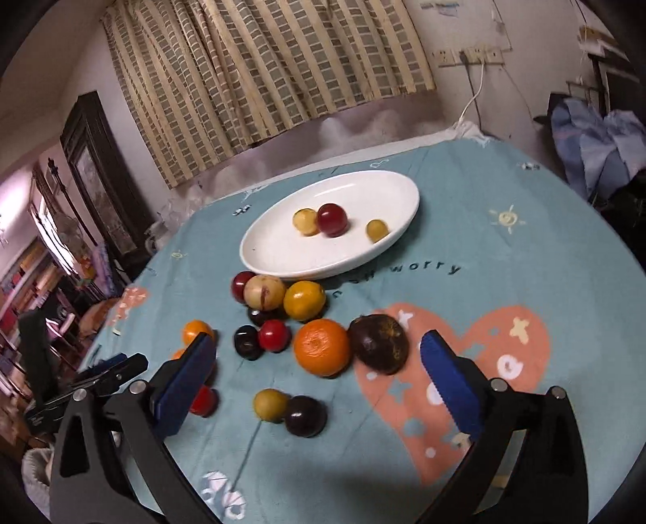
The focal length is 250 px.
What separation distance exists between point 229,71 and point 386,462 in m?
1.194

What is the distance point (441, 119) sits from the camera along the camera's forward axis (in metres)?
0.852

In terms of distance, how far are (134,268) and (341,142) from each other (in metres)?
1.763

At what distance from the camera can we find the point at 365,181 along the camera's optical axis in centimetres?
39.1

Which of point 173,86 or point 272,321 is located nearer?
point 272,321

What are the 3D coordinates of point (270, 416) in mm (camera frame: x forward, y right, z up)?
(156, -36, -113)

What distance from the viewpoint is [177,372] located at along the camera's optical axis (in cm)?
7.2

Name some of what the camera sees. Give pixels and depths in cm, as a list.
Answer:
- dark brown fruit (378,343): 15.8 cm
- teal tablecloth (525,250): 17.2 cm
- white plate (282,250): 35.3 cm

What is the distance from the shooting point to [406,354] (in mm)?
163

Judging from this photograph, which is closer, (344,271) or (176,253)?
(344,271)

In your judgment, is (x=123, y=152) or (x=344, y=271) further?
(x=123, y=152)

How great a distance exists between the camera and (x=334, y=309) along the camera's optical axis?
23.5cm

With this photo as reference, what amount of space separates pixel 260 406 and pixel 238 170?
126.3 centimetres

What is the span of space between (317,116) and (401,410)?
3.556 ft

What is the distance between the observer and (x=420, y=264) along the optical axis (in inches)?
9.26

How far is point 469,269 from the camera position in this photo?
19.6 cm

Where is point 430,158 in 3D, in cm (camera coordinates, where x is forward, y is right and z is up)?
(40.1, 20.5, 19.7)

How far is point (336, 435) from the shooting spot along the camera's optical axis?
0.141m
